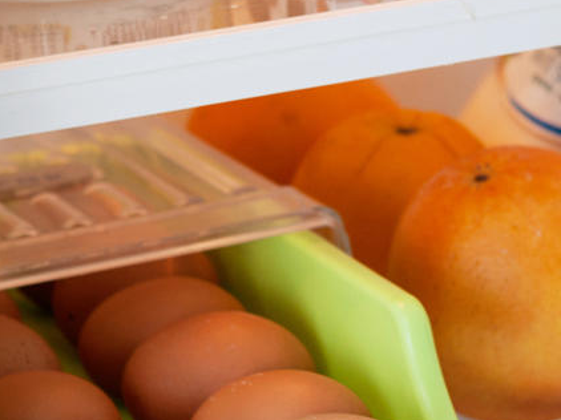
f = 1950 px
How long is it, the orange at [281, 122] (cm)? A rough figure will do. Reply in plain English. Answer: Looks like 8 centimeters.
